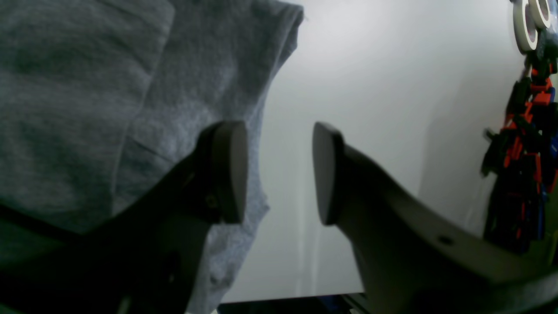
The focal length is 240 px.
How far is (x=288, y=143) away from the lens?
0.768 ft

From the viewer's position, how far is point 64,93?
0.450 ft

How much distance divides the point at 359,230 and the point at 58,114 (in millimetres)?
171

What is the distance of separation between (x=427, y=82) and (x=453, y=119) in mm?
100

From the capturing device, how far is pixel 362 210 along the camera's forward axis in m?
0.077

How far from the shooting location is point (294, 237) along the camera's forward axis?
25.7cm

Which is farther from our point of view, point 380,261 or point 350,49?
point 350,49

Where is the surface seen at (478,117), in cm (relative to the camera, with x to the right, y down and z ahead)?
(36.3, -7.3, 43.2)

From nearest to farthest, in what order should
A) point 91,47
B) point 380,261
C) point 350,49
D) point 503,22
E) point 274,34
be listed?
1. point 380,261
2. point 91,47
3. point 274,34
4. point 350,49
5. point 503,22

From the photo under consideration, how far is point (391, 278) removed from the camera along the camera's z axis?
0.064m

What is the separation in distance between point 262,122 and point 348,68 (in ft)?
0.397

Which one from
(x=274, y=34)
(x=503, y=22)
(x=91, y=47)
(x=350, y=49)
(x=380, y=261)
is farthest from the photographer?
(x=503, y=22)

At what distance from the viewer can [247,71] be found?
0.636 ft

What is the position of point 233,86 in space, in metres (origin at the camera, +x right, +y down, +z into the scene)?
(-0.038, -0.057, 0.193)

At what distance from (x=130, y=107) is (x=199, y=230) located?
0.373ft

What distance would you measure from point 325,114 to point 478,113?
0.361m

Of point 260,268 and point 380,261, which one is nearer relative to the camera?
point 380,261

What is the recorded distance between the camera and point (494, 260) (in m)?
0.047

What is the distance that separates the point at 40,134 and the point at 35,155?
0.012m

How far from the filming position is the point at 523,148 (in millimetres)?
457

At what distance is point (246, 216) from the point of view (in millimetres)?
218

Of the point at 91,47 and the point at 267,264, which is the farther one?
the point at 267,264

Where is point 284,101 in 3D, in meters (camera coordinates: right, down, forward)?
(0.005, -0.052, 0.225)
